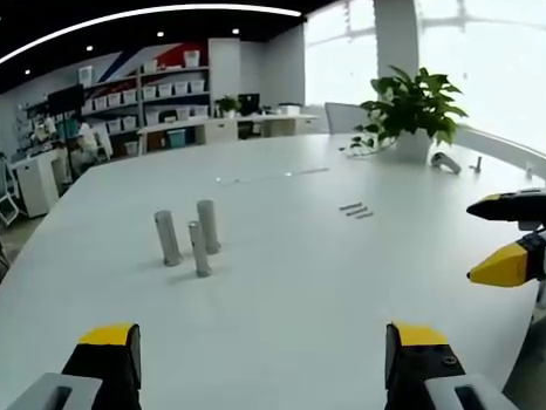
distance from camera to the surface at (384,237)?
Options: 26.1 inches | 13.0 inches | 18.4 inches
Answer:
13.0 inches
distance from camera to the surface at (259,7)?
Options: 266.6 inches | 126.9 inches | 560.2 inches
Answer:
126.9 inches
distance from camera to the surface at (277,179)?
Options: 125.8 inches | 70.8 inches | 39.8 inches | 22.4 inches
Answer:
22.4 inches
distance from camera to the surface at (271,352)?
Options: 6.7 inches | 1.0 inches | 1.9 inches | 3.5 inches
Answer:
6.7 inches
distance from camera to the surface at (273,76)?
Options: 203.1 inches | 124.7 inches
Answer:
203.1 inches
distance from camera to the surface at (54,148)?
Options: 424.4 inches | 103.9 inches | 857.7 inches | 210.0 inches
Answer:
103.9 inches
